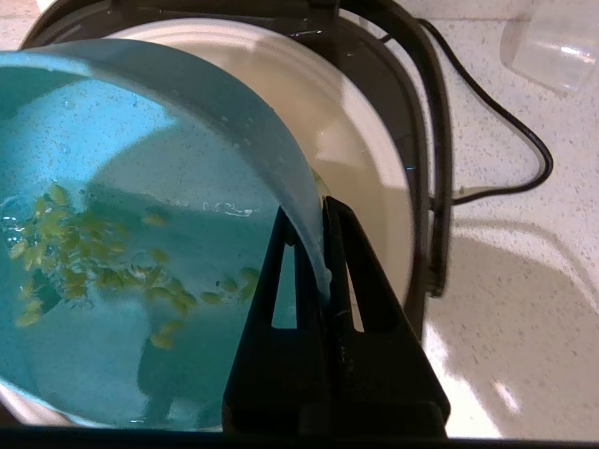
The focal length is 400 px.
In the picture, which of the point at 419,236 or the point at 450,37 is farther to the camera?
the point at 450,37

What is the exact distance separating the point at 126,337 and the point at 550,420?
35.8 centimetres

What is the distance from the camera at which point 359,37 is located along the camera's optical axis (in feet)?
0.798

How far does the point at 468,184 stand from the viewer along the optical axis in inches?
14.78

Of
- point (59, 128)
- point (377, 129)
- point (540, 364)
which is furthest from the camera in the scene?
point (540, 364)

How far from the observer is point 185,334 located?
0.443 feet

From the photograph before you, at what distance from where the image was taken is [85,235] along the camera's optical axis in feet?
0.413

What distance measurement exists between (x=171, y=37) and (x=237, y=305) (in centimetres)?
17.1

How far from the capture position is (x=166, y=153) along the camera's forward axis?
130 mm

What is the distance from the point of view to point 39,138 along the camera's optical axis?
11.2 centimetres

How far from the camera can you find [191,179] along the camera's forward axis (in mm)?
135

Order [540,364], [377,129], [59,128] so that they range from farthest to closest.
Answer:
[540,364] > [377,129] > [59,128]

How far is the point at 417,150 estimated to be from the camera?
0.232m

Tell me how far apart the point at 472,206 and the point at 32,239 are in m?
0.350

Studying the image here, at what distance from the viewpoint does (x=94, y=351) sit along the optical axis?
0.123 meters

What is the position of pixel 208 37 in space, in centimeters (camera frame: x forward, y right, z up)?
(22.9, -5.3, 10.9)

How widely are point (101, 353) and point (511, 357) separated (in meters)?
0.338

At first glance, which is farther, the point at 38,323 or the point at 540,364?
the point at 540,364

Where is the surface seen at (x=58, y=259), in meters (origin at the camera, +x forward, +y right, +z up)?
(0.122, -0.076, -0.011)

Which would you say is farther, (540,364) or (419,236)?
(540,364)

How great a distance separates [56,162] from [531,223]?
377 mm

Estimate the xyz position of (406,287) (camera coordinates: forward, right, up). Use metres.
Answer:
(0.207, 0.054, -0.032)

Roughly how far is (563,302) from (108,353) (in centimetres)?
37.0
